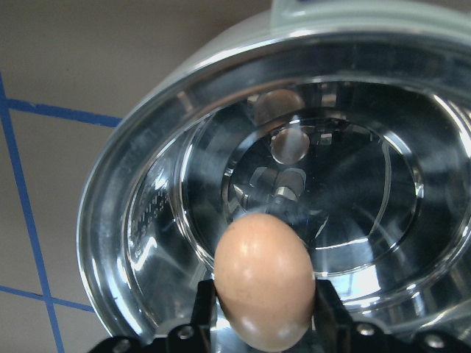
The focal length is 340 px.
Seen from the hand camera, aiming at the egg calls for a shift up.
